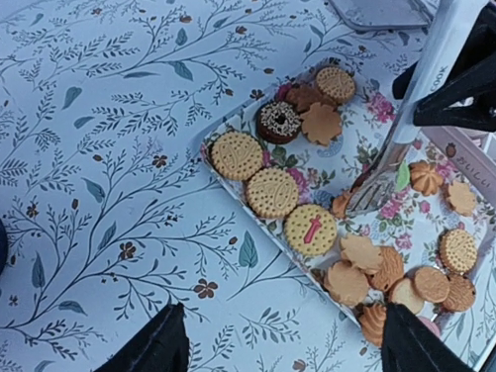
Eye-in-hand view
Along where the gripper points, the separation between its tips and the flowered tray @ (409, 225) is 0.200 m.
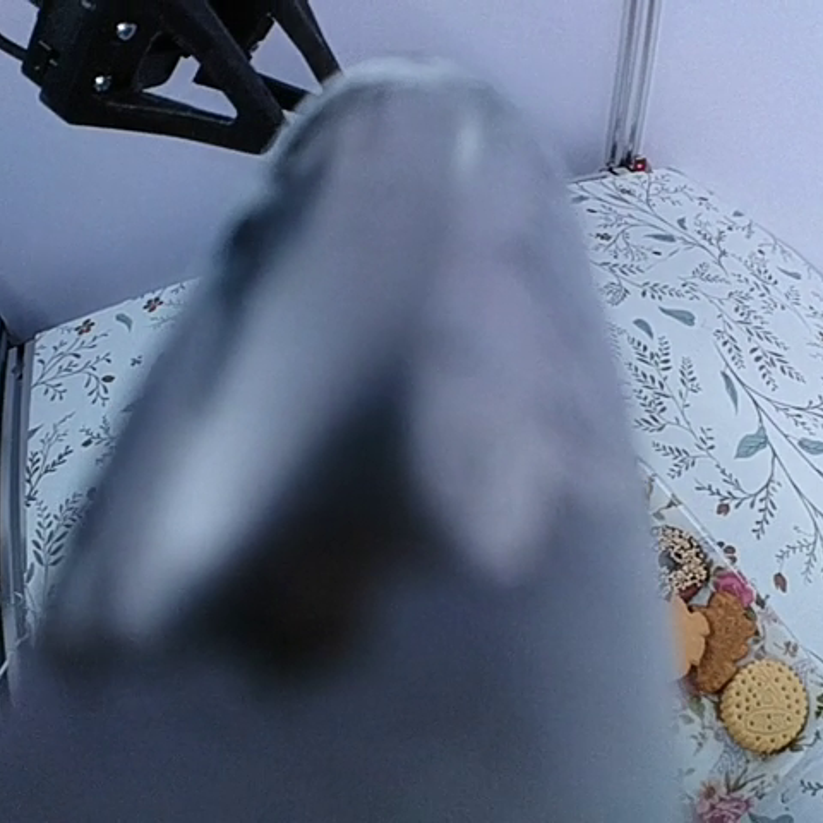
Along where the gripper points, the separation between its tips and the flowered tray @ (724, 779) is 0.047 m.
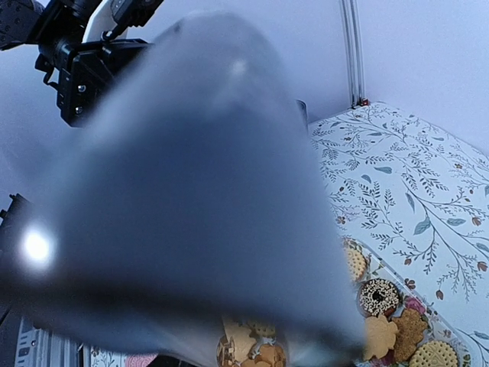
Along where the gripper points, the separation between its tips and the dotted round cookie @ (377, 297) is 0.084 m.
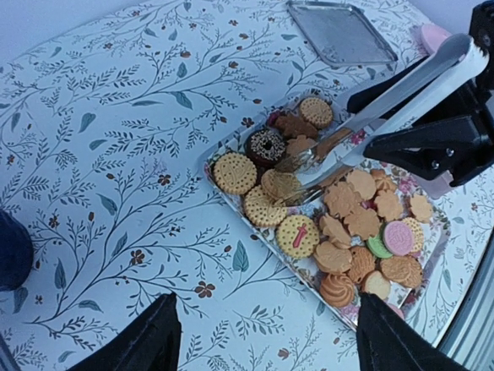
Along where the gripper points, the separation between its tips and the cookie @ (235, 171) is 0.217 m.
